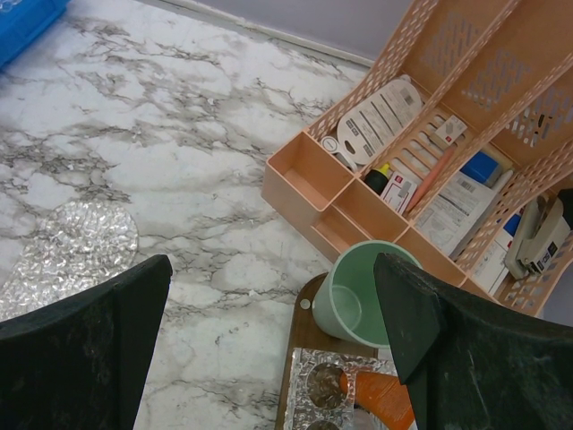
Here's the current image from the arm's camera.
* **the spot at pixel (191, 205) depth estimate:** 447 millimeters.
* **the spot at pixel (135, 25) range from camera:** 538 millimeters.
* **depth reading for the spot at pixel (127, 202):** 436 millimeters.
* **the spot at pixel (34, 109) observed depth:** 462 millimeters.
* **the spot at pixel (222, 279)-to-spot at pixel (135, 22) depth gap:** 120 millimeters.
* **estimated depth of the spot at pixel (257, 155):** 488 millimeters.
